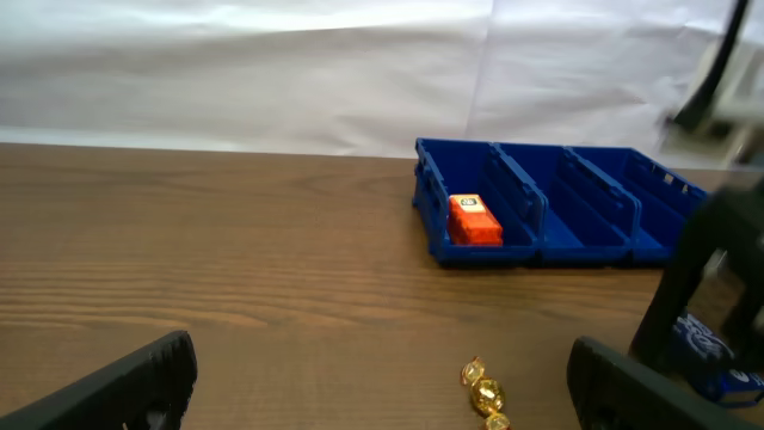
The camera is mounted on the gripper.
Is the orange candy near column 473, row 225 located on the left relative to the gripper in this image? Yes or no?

no

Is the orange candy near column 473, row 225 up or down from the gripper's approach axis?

down

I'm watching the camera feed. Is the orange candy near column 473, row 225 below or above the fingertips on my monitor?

above

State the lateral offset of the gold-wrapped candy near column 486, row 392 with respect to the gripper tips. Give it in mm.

right: 70 mm

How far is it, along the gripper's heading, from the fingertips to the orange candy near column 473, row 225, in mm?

approximately 279 mm

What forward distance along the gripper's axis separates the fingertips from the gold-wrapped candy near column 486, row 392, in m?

approximately 0.117 m

